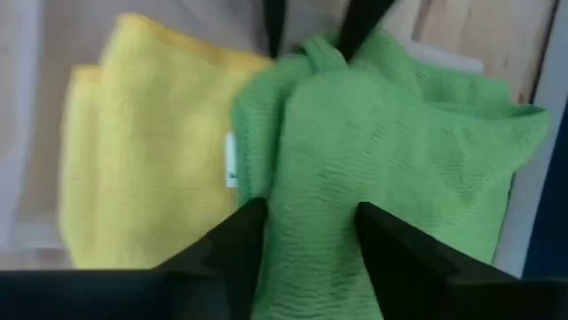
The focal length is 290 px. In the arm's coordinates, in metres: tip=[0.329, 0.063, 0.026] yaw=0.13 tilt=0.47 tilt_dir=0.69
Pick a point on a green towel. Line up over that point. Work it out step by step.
Green towel: pixel (311, 221)
Where the gripper would land: (311, 210)
Error right in the image ≈ -0.006 m
Error up in the image ≈ 0.000 m
Image right, in the arm's axes = (cos(yaw), sin(yaw)) = (cos(0.13), sin(0.13)) = (0.992, 0.130)
Image up, in the arm's axes = (-sin(yaw), cos(yaw)) = (-0.130, 0.992)
Move = error right · image right + error up · image up = -0.006 · (0.992, 0.130) + 0.000 · (-0.130, 0.992) = (-0.006, -0.001) m
Target = tip + move = (0.329, 0.063) + (-0.006, -0.001) = (0.323, 0.062) m
Length of the move = √((-0.006)² + (-0.001)²) = 0.006 m
Lined up to begin with (within 0.02 m)? 0.006 < 0.02, so yes
